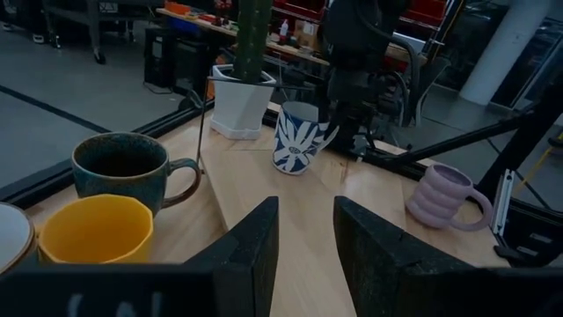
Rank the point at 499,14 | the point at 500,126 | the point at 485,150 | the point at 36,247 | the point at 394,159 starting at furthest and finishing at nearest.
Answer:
the point at 499,14 → the point at 485,150 → the point at 394,159 → the point at 500,126 → the point at 36,247

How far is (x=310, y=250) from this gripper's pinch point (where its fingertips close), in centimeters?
26.7

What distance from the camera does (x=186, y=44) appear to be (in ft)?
8.909

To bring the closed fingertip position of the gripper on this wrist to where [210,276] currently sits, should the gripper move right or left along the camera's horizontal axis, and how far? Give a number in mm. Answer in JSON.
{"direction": "left", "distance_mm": 19}

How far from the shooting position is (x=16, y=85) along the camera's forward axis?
2264 millimetres

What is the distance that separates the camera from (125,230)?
296 millimetres

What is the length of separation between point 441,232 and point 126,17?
4.021 m

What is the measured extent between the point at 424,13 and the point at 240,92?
3.768 metres

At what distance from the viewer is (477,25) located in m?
4.211

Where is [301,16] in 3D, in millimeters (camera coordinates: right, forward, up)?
(187, 2967, 1514)

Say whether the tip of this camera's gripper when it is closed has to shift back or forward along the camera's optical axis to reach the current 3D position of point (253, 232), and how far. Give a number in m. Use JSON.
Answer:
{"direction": "back", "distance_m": 0.035}

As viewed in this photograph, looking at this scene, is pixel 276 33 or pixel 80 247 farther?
pixel 276 33

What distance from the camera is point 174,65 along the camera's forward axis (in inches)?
113.75

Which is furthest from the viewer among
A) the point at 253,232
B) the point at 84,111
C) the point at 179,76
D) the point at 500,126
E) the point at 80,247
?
the point at 179,76

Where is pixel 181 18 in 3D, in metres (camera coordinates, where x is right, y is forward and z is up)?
(-1.018, 2.831, 1.422)

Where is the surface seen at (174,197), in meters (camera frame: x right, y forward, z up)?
(-0.149, 0.389, -0.050)

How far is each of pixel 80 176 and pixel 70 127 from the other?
2.136m

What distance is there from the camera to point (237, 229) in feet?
0.252

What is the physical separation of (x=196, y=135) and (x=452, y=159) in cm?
299.3

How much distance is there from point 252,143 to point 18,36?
4.052m

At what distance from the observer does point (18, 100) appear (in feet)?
6.850

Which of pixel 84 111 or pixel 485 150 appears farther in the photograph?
pixel 485 150

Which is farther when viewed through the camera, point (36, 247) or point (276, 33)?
point (276, 33)

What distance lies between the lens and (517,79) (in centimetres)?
436.9

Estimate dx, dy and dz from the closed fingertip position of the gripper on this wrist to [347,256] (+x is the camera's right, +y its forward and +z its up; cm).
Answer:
(1.0, -2.1, -1.1)

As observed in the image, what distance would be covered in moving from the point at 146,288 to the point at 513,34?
5.440 meters

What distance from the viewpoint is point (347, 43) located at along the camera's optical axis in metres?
0.345
